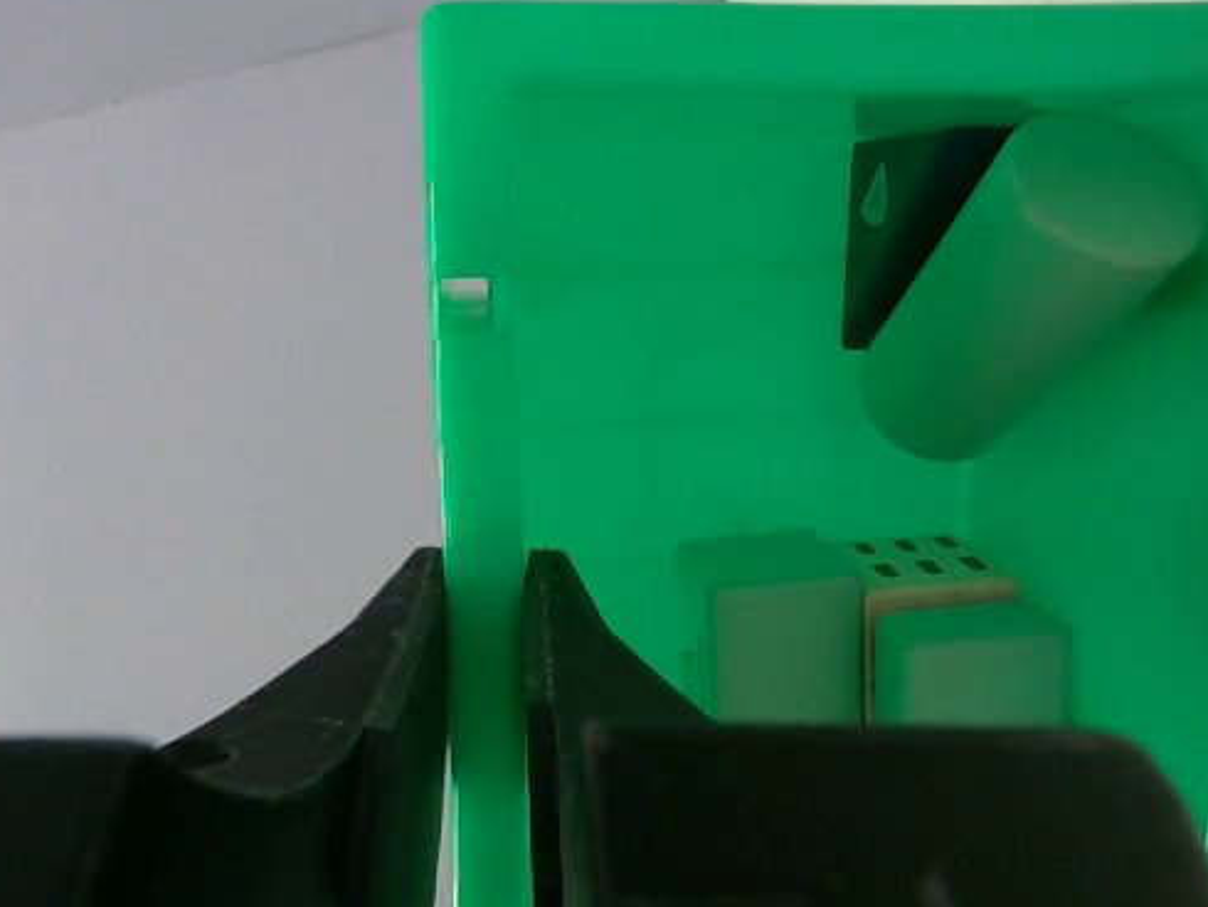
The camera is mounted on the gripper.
Compared with the bright green plastic bin at (637, 166), which side is the pale green rounded block at (1081, 215) on in the image, left or right?
(1) right
(2) left

(1) right

Is the measured width of the pale green rounded block at (1081, 215) below 1 cm?
(1) No
(2) Yes

(1) No

